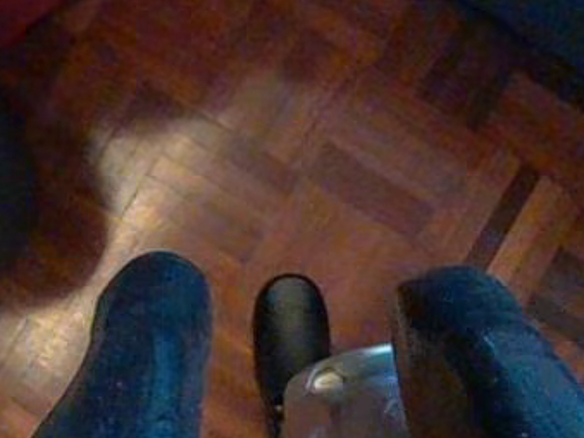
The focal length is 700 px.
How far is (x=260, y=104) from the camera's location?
2.234ft

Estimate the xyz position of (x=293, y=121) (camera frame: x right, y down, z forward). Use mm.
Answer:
(0, -93, 683)

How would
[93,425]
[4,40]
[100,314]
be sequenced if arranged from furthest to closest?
[4,40] > [100,314] > [93,425]

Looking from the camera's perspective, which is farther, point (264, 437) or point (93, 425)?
point (264, 437)

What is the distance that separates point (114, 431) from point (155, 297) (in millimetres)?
25

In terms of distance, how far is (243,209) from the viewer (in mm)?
674

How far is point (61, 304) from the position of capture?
0.655m

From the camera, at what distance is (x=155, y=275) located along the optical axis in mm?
92

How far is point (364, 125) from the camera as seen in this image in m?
0.689

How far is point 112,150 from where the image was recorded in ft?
2.186

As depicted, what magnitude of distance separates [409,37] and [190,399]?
26.25 inches

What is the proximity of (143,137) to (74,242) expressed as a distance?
120 mm

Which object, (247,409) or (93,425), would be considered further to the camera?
(247,409)

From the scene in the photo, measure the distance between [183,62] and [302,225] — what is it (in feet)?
0.633

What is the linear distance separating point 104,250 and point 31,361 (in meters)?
0.127

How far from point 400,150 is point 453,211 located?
7.8 centimetres

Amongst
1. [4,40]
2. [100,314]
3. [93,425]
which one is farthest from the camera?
[4,40]

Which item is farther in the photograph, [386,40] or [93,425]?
[386,40]

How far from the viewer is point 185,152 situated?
2.205ft

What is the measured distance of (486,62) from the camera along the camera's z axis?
702mm

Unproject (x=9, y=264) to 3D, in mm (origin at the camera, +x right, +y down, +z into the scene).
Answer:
(-261, 42, 630)

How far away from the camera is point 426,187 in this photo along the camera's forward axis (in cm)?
69.1

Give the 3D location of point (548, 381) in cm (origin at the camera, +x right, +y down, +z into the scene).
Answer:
(2.5, 1.6, 7.0)
